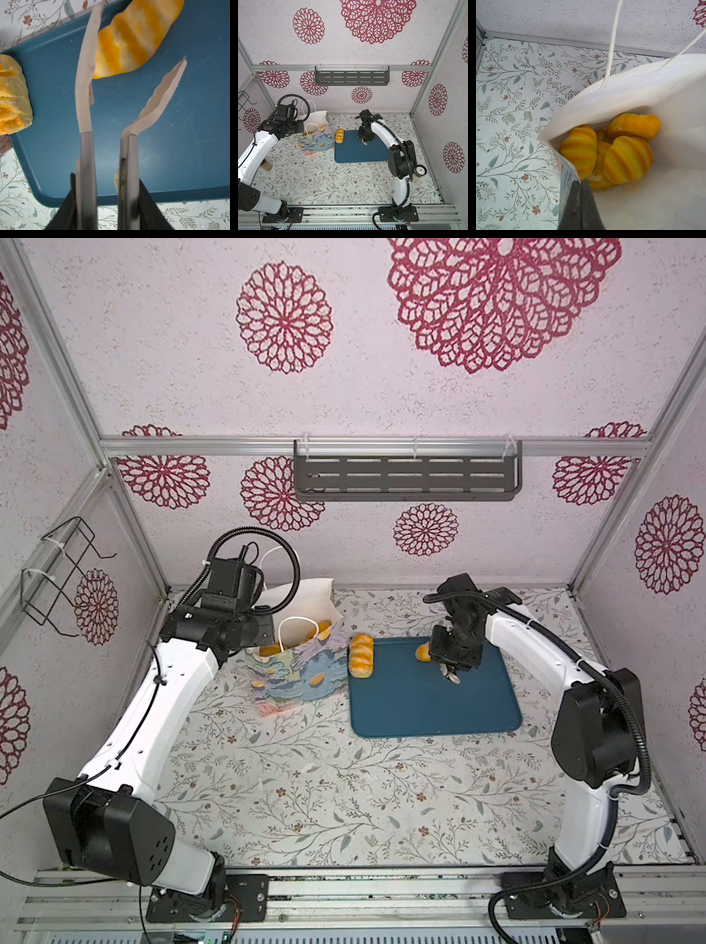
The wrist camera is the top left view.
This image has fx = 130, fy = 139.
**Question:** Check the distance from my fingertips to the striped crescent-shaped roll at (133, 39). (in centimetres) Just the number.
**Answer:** 13.1

